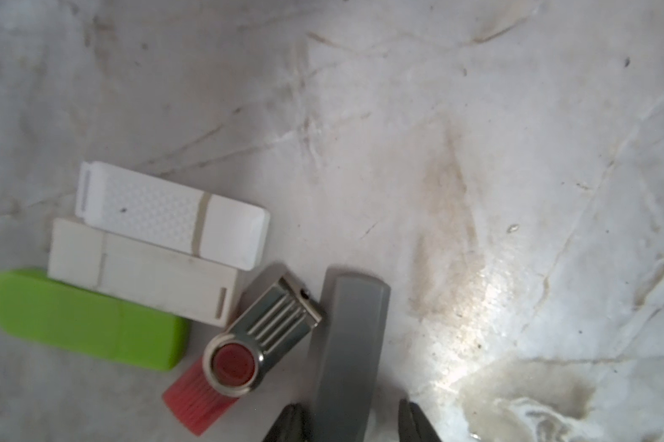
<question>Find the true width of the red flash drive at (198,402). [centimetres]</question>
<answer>1.6 centimetres.</answer>
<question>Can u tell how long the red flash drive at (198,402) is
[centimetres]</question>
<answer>5.1 centimetres.</answer>
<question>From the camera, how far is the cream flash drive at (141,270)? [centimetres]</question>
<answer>7.7 centimetres.</answer>
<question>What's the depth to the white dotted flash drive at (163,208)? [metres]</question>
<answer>0.076 metres.</answer>
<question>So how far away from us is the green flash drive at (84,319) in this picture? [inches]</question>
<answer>3.1 inches.</answer>
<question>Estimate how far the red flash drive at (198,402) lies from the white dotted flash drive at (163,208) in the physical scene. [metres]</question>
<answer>0.052 metres.</answer>
